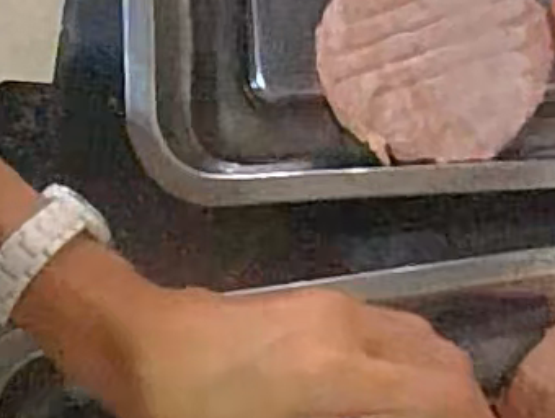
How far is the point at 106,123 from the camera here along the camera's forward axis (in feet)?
1.642

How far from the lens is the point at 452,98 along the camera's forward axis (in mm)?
468

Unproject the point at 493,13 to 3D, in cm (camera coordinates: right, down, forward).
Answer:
(10.6, -9.6, 48.3)

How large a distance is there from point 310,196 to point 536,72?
135 mm

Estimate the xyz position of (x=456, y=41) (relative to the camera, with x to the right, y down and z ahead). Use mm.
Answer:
(86, -81, 476)

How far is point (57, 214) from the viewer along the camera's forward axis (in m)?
0.343

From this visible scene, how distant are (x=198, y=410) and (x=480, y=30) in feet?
0.825

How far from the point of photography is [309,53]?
0.480 metres

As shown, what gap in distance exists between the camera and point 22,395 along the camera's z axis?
410 mm

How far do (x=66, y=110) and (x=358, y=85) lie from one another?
5.97 inches

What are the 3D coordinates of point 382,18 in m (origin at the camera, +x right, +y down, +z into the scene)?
(0.051, -0.093, 0.478)

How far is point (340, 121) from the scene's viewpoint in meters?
0.467

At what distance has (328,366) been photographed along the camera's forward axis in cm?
31.7

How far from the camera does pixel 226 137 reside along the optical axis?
0.481 m

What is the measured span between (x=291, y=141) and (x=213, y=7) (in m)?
0.077

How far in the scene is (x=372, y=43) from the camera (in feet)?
1.554

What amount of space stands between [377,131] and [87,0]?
0.553 feet
